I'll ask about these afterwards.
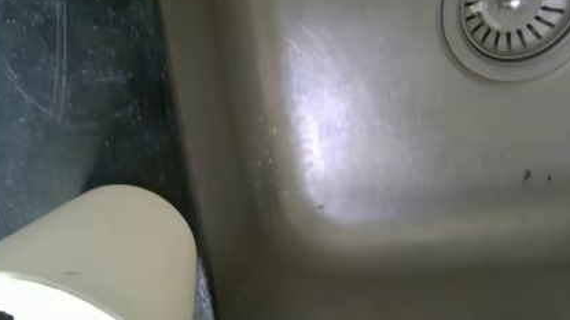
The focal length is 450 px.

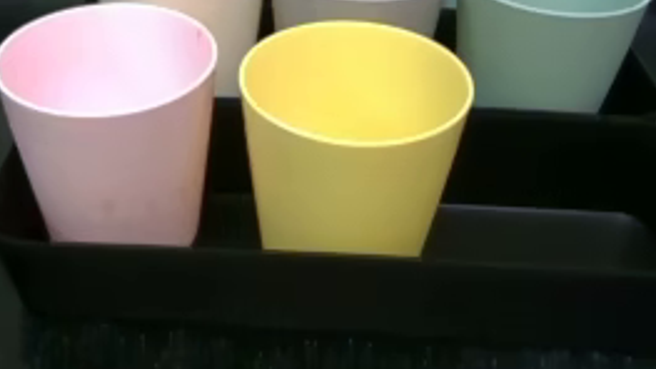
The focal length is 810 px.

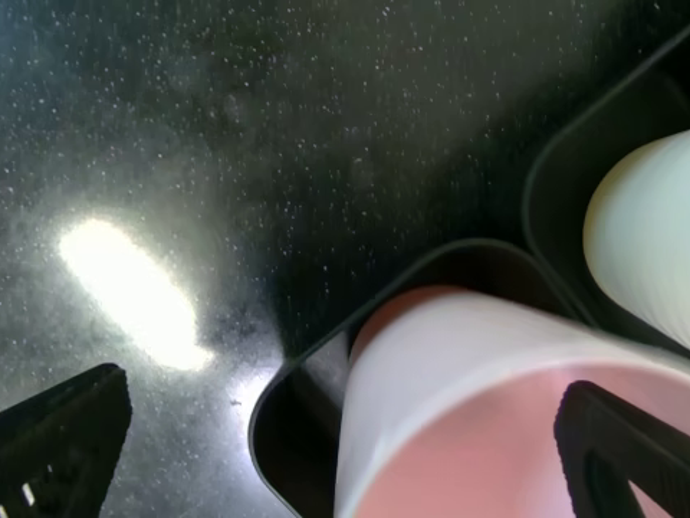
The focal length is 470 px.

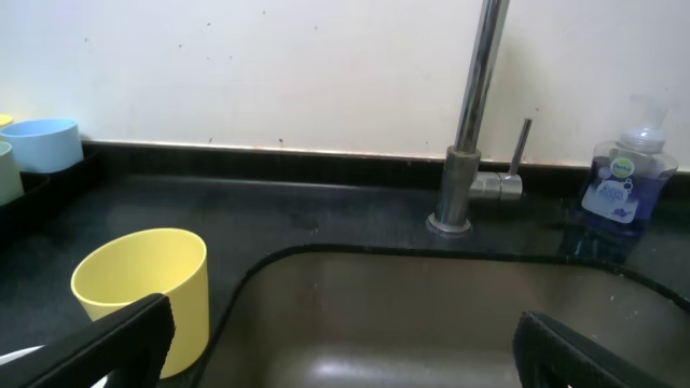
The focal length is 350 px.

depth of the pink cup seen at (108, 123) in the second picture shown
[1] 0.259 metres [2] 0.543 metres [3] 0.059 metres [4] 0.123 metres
1

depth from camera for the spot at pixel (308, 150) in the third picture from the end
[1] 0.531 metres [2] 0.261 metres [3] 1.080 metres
2

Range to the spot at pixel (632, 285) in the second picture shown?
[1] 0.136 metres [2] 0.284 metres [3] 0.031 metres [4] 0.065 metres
2

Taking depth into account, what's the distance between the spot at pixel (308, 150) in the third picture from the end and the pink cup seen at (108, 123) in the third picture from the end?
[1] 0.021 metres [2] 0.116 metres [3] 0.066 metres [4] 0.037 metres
3

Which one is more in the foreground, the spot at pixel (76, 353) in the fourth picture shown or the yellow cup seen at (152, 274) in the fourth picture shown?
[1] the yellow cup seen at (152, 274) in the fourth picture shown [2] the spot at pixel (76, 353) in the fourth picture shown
2

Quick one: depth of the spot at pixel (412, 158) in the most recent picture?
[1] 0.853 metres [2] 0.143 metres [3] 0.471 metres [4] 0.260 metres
3

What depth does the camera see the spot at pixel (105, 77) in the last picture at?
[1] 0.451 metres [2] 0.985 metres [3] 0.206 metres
1

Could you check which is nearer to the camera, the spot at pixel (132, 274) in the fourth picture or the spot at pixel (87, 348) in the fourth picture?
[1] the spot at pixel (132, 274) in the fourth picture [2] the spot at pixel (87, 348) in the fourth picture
2

